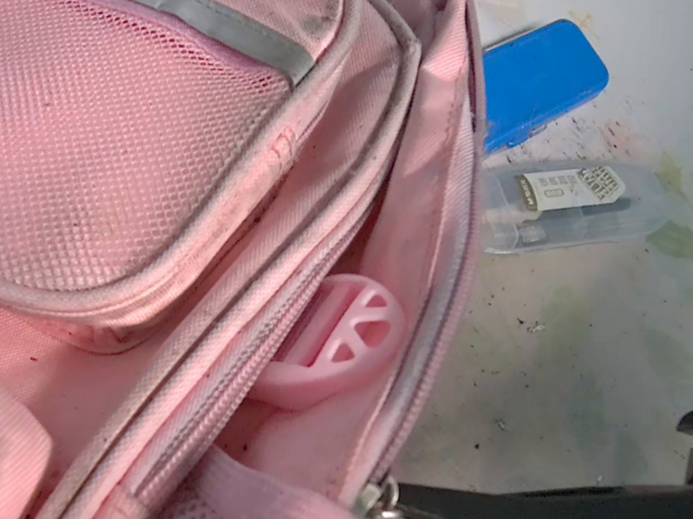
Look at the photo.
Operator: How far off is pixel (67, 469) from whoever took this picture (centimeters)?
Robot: Around 10.2 centimeters.
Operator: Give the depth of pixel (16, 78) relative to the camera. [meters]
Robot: Around 0.158 meters.
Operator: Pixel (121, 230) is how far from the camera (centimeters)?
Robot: Around 13.6 centimeters.
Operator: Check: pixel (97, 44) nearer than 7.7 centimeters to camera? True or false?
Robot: False.
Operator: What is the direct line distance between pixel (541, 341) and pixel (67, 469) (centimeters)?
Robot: Around 28.5 centimeters.
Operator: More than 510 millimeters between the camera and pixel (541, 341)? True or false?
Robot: False.
